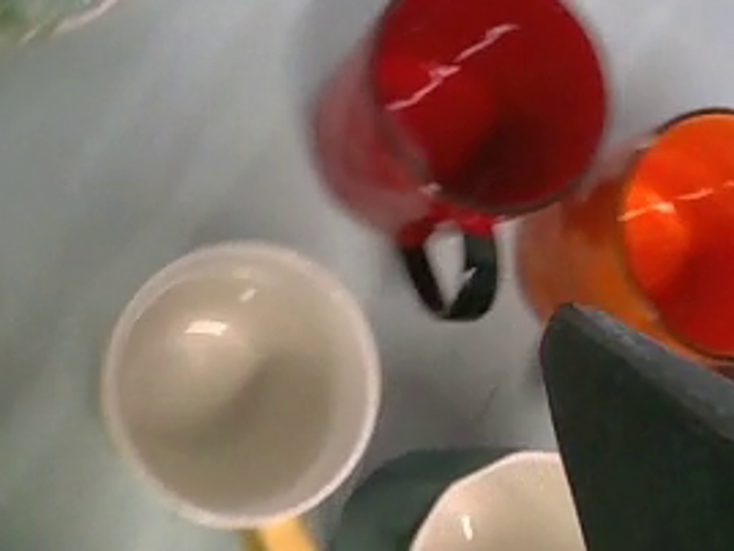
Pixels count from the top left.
### What's the depth to pixel (211,17)?
[a] 82 cm
[b] 42 cm
b

### Need to know the nearer one: pixel (64,295) or pixel (279,260).
[a] pixel (279,260)
[b] pixel (64,295)
a

### Depth to pixel (437,233), please.
[a] 19 cm
[b] 75 cm
[c] 38 cm
c

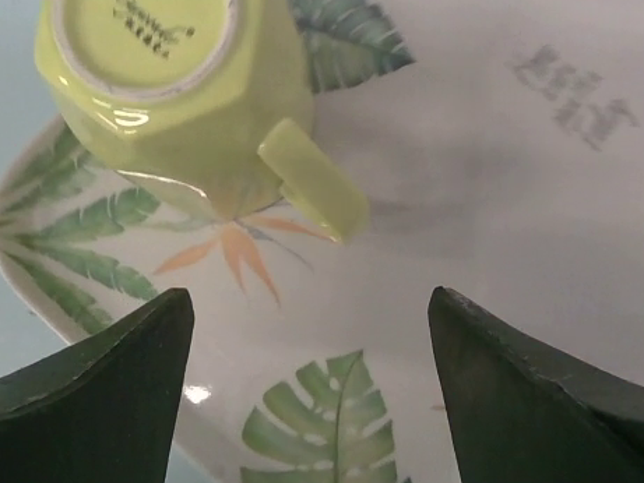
### What's the depth to pixel (80,317)?
[a] 24 cm
[b] 51 cm
[c] 5 cm
[d] 11 cm
a

### Need to know the nearer one: pixel (499,62) or pixel (144,162).
[a] pixel (499,62)
[b] pixel (144,162)
b

### Depth to pixel (186,56), please.
[a] 3 cm
[b] 14 cm
[c] 5 cm
[d] 9 cm
b

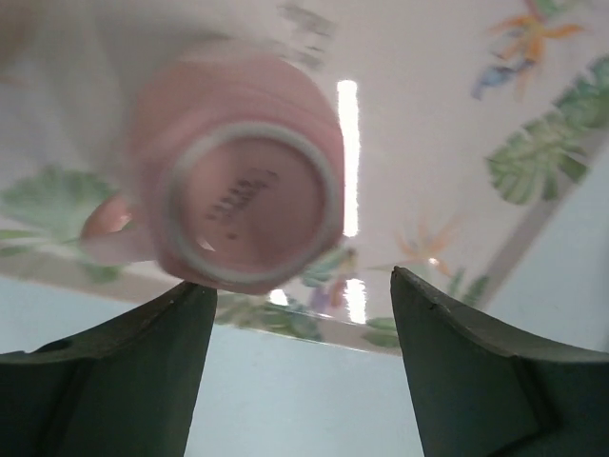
### What's the depth to pixel (372,369)?
[a] 62 cm
[b] 18 cm
[c] 33 cm
c

### Need to know the nearer one: pixel (96,155) or pixel (564,202).
[a] pixel (96,155)
[b] pixel (564,202)
a

### Depth to pixel (30,324), please.
[a] 46 cm
[b] 22 cm
b

